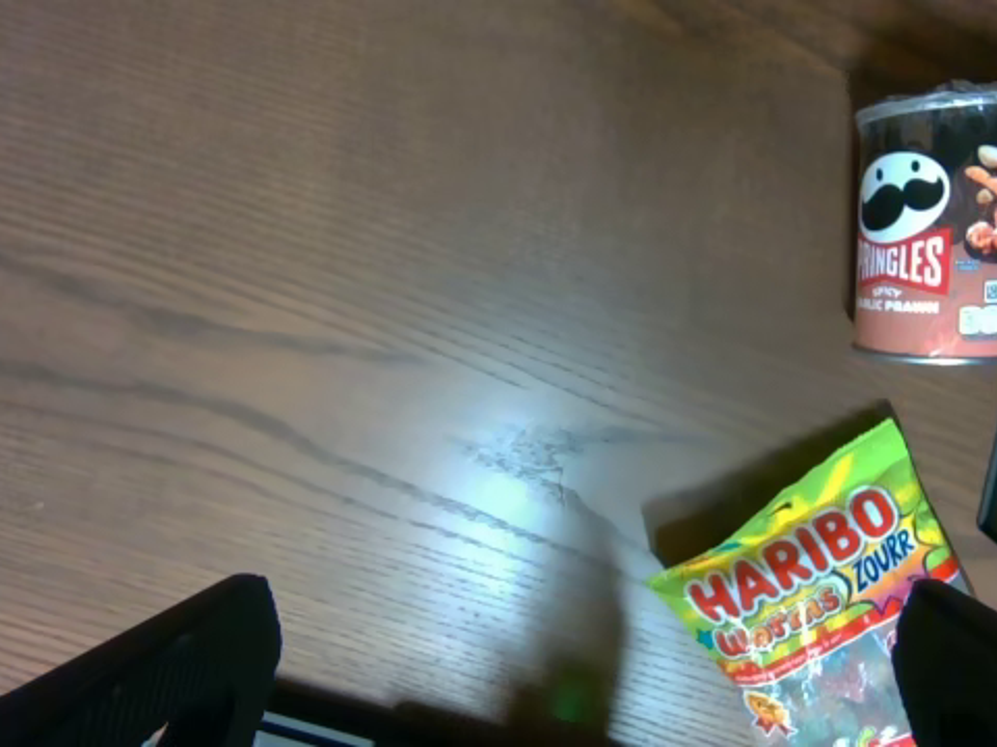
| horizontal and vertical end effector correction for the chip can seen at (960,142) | Right 6 inches, up 2 inches |
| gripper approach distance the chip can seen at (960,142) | 7 inches |
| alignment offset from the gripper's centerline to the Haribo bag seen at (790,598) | Right 4 inches, down 7 inches |
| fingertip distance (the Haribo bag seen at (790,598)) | 10 inches |
